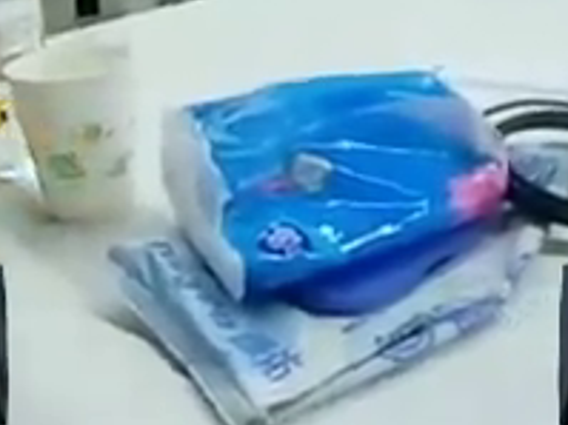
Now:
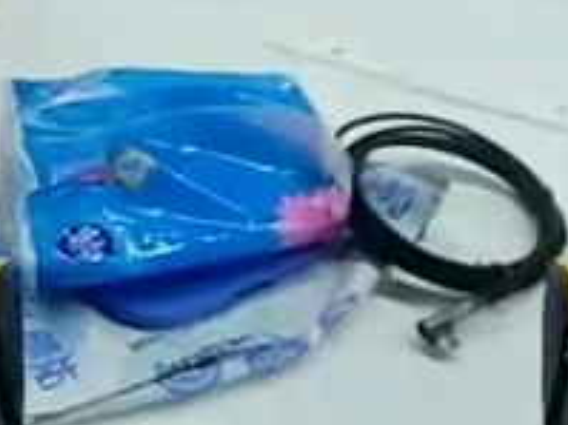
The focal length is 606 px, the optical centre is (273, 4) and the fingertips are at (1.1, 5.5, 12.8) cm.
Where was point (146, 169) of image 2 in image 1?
[322, 171]
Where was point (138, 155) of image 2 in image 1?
[311, 160]
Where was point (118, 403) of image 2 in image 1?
[347, 380]
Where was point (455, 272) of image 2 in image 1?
out of view
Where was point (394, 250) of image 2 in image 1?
[555, 209]
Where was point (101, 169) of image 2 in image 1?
[280, 177]
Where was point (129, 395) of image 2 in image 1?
[357, 370]
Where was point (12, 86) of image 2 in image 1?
[187, 112]
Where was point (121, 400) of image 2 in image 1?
[350, 377]
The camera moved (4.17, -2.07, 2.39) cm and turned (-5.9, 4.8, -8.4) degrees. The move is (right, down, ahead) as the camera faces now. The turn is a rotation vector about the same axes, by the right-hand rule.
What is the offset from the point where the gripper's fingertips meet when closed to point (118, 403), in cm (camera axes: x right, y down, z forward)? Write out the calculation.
In image 1: (347, 380)
Lens distortion: too large to triangulate
Depth: about 15.8 cm
Right of the camera: about -4.9 cm
Down from the camera: about 12.8 cm
From the fingertips = (right, down, depth) - fingertips = (-4.9, 12.8, 15.8) - (1.1, 5.5, 12.8) = (-6.0, 7.3, 3.0) cm
Is that point where the fingertips would close? no
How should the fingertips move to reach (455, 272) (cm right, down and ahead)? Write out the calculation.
In image 1: out of view, so can't triangulate
Depth: about 22.7 cm
Right of the camera: about 7.6 cm
Down from the camera: about 11.2 cm
From the fingertips = (right, down, depth) - fingertips = (7.6, 11.2, 22.7) - (1.1, 5.5, 12.8) = (6.5, 5.7, 9.9) cm
Is that point where the fingertips would close? no
